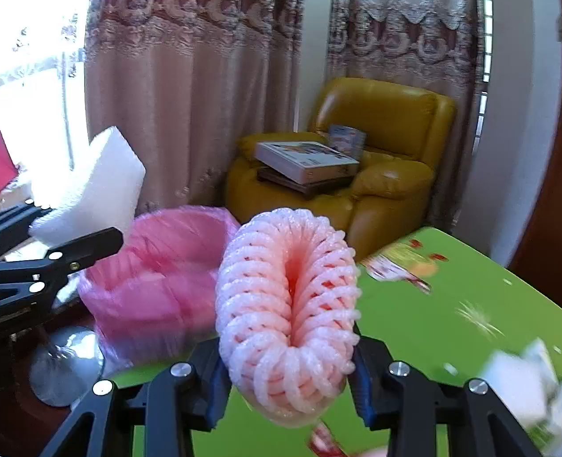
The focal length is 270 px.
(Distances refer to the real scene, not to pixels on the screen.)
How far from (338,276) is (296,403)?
0.048m

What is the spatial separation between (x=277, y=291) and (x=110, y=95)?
3.688 feet

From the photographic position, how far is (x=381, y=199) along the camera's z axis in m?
0.933

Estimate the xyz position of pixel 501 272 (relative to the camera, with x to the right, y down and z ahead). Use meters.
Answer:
(0.373, 0.067, 0.348)

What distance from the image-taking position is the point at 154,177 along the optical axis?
43.86 inches

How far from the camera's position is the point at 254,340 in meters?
0.076

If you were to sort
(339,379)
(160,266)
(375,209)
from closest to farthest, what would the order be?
1. (339,379)
2. (160,266)
3. (375,209)

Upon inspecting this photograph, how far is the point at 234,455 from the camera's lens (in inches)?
6.03

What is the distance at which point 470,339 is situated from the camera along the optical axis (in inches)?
9.50

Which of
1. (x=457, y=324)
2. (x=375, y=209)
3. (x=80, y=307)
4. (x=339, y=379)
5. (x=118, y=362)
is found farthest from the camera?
(x=80, y=307)

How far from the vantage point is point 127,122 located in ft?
3.042

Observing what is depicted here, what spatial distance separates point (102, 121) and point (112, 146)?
951 millimetres

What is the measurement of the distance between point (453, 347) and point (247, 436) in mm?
232

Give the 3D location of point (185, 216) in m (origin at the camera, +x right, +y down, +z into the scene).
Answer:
(-0.156, -0.022, 0.429)

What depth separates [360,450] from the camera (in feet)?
0.507

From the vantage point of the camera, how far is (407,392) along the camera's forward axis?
2.31 inches

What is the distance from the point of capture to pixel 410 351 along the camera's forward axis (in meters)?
0.238

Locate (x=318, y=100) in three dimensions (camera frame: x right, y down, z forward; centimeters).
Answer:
(23.6, -84.5, 165.2)

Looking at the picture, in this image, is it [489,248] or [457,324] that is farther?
[489,248]

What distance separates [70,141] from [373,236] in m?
1.340

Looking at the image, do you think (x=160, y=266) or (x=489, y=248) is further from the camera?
(x=489, y=248)

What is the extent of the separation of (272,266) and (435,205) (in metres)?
1.735

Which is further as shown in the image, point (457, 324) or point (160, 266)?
point (160, 266)
